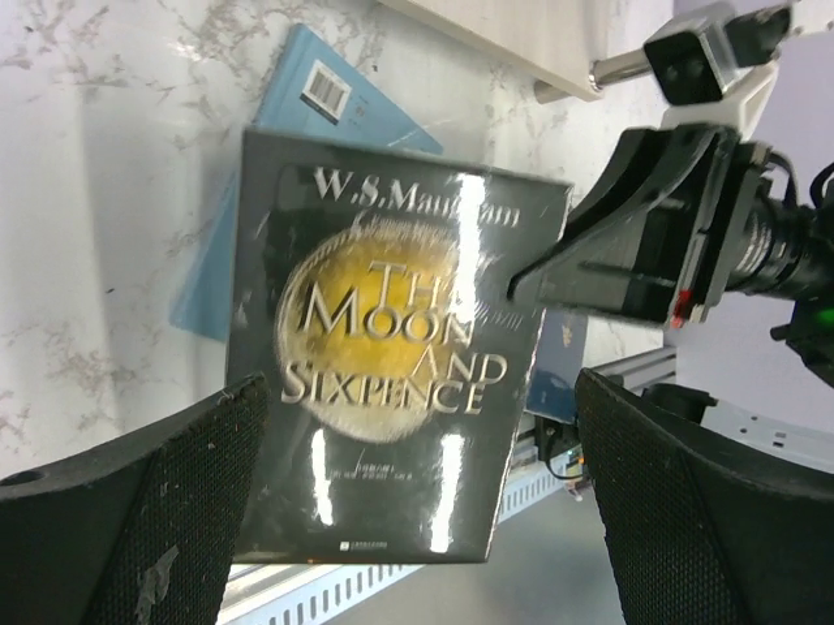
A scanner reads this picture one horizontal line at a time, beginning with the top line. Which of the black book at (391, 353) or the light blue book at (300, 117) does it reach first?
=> the light blue book
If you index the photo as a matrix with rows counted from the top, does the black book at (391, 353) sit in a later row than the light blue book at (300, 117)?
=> yes
